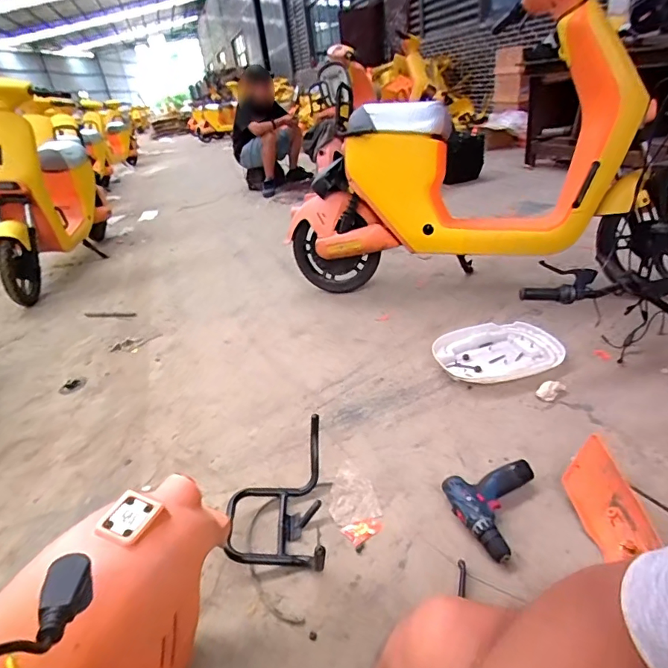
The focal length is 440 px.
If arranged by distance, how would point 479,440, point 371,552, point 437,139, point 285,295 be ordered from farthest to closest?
1. point 285,295
2. point 437,139
3. point 479,440
4. point 371,552

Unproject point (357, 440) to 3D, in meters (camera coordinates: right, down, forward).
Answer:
(0.060, 0.276, 1.142)

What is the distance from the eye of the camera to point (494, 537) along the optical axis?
0.83 metres

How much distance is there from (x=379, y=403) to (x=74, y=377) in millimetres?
1133

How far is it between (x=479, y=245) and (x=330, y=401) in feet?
2.79

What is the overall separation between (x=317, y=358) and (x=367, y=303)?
1.526ft

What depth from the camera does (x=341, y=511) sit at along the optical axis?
95.5cm

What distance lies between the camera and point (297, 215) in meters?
1.89

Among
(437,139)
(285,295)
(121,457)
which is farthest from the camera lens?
(285,295)

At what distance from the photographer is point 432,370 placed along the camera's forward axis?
137.9 centimetres

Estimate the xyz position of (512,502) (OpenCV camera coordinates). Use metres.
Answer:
(0.371, 0.351, 0.921)

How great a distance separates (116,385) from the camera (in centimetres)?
153.4

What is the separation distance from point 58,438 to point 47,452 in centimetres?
5.9

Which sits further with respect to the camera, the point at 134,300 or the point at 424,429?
the point at 134,300

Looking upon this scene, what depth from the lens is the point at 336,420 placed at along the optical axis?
1.22 metres

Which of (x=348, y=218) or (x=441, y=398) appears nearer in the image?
(x=441, y=398)

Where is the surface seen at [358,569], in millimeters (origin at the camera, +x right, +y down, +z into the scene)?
(46, 448, 845)

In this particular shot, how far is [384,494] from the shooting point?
0.98 meters

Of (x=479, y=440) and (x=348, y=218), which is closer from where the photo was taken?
(x=479, y=440)

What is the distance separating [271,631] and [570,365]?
1046mm

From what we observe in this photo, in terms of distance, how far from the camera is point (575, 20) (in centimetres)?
146.8

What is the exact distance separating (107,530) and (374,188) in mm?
1512

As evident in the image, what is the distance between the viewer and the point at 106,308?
2.21m
